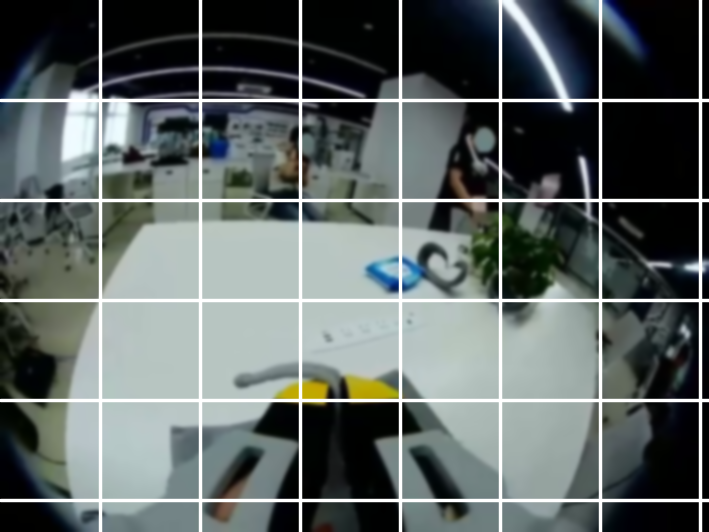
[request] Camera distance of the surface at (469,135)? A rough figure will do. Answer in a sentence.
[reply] The camera is separated from the surface at (469,135) by 1.36 metres.
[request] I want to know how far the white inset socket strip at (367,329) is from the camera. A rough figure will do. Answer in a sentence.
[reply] Measured from the camera, the white inset socket strip at (367,329) is 0.46 metres away.
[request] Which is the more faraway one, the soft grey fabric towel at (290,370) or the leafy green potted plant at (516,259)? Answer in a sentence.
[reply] Comparing the soft grey fabric towel at (290,370) with the leafy green potted plant at (516,259), the object at greater depth is the leafy green potted plant.
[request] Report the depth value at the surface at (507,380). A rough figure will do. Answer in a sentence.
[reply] From the viewpoint of this photo, the surface at (507,380) is 0.38 metres away.
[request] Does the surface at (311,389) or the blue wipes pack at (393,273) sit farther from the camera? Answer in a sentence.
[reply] Measured from the camera, the farther of the surface at (311,389) and the blue wipes pack at (393,273) is the blue wipes pack at (393,273).
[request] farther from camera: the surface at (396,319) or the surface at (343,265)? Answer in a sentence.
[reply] Between the surface at (396,319) and the surface at (343,265), the more distant from the lens is the surface at (343,265).
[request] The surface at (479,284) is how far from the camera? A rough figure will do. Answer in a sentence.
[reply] From where the picture was taken, the surface at (479,284) is about 0.81 metres away.
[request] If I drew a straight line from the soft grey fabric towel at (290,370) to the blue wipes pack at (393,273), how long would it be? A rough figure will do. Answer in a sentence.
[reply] A string stretched from the soft grey fabric towel at (290,370) to the blue wipes pack at (393,273) would measure 0.56 metres.
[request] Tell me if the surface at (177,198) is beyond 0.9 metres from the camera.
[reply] yes
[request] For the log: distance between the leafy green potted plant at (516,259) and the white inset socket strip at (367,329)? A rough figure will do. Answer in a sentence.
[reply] The distance separating the leafy green potted plant at (516,259) and the white inset socket strip at (367,329) is roughly 0.60 metres.
